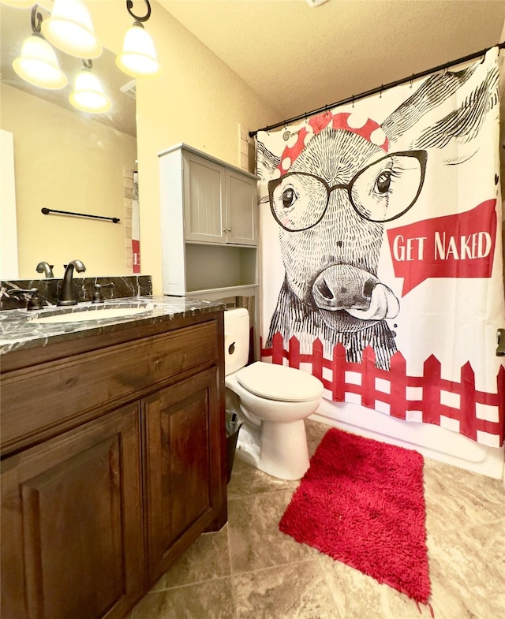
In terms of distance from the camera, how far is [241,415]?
1.67 m

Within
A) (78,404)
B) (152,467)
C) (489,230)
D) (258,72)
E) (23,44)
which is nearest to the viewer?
(78,404)

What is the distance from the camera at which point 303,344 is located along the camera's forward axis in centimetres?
195

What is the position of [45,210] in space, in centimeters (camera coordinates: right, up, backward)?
(-82, 39, -113)

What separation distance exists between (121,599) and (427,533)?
43.9 inches

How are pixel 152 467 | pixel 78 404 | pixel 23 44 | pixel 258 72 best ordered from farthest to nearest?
pixel 258 72 → pixel 23 44 → pixel 152 467 → pixel 78 404

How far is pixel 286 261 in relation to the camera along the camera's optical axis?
1.97 meters

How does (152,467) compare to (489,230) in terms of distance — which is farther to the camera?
(489,230)

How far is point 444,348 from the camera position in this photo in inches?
58.6

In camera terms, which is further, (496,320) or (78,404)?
(496,320)

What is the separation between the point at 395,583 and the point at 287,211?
187cm

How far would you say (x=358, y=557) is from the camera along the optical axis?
1.03m

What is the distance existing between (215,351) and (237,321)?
640 millimetres

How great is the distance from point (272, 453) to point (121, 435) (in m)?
0.96

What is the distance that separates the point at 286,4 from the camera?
4.82 ft

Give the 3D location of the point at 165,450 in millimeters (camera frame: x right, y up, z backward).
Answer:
(-262, -424, -853)

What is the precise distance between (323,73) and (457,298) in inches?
68.0

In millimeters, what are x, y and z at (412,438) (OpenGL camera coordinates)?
(923, -748, -1643)

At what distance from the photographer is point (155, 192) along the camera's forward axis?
1537mm

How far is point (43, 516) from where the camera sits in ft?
1.94

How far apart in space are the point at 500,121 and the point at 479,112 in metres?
0.26

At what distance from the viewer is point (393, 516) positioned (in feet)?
3.94

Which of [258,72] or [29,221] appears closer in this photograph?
[29,221]
